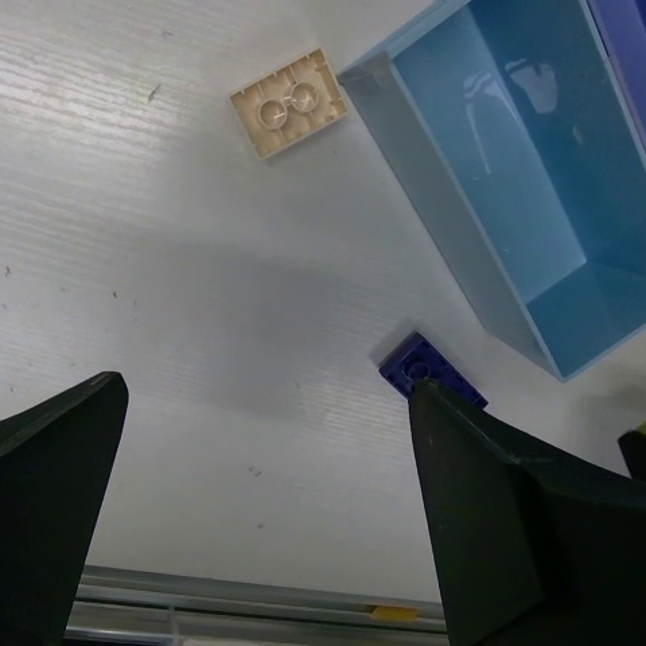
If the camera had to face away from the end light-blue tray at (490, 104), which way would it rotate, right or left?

left

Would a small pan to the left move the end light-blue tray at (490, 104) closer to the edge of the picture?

yes

